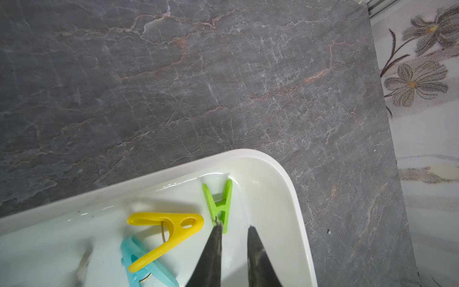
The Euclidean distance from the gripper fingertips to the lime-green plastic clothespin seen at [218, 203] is 61 mm.
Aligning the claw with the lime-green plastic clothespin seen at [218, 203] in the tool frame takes 14 mm left and 31 mm down.
